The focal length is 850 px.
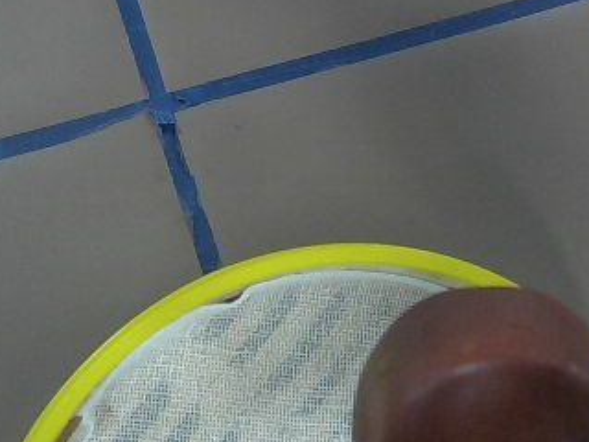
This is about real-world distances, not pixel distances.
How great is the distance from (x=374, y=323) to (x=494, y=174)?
155 mm

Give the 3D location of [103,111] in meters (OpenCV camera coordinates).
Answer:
(-0.089, -0.051, 0.399)

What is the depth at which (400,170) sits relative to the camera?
0.41 m

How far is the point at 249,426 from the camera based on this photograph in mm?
278

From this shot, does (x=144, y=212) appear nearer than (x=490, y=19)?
Yes

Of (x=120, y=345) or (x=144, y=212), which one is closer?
(x=120, y=345)

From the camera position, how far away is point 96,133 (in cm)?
39.5

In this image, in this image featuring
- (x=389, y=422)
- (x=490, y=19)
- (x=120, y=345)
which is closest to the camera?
(x=389, y=422)

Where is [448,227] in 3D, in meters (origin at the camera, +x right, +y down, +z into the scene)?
(0.073, 0.003, 0.406)

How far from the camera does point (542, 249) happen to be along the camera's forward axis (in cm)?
40.9

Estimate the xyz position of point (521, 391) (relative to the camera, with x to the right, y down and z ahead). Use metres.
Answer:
(0.039, 0.029, 0.146)

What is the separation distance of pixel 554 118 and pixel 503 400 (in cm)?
30.9

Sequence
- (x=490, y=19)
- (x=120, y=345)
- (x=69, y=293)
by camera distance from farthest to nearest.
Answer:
1. (x=490, y=19)
2. (x=69, y=293)
3. (x=120, y=345)

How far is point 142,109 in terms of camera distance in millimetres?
401

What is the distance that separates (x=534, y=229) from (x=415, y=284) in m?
0.15

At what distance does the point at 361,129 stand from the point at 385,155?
1.7 cm

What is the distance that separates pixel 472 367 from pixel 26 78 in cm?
30.9

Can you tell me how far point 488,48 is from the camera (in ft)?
1.43

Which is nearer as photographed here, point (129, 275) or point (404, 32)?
point (129, 275)

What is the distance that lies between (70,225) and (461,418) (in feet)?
0.88

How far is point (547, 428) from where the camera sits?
0.15 meters

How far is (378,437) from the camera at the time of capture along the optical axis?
6.08 inches

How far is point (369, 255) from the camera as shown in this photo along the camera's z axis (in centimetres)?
28.1
